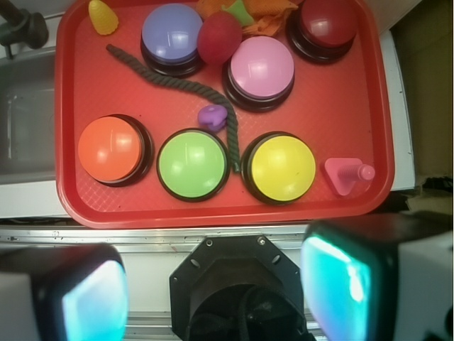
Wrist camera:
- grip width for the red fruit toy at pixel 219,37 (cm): 4
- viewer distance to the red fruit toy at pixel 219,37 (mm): 226
